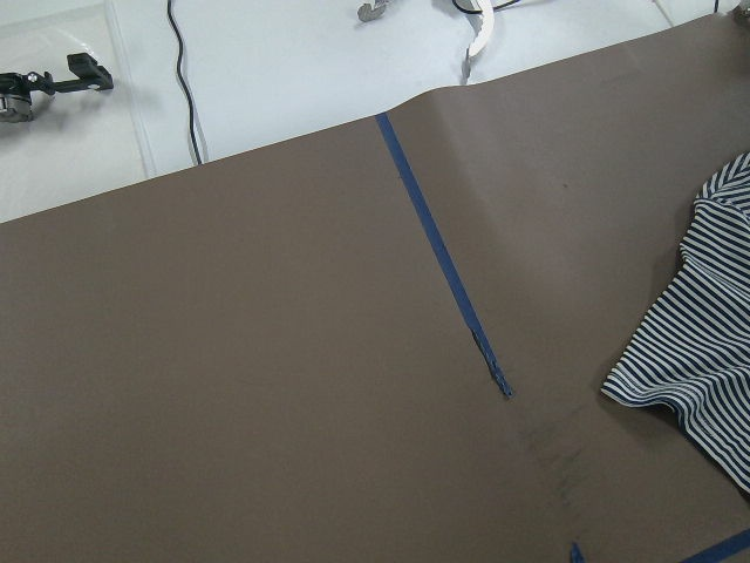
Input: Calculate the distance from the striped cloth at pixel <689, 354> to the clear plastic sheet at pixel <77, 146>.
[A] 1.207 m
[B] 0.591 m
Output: B
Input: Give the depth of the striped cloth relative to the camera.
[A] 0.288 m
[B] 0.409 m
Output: B
